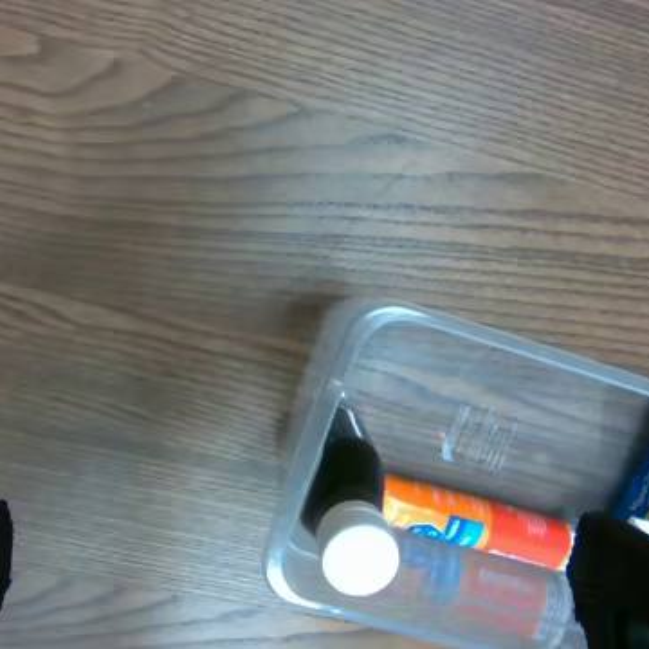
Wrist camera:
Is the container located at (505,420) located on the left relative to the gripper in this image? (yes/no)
No.
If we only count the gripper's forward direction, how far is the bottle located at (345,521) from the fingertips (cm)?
9.7
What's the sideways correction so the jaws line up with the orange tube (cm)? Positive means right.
8.0
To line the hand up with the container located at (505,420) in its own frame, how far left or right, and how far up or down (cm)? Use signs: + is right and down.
(12.6, 12.7)
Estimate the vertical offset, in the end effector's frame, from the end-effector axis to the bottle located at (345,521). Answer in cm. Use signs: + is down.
9.3
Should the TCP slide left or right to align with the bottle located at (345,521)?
right
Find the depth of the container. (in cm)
34.1
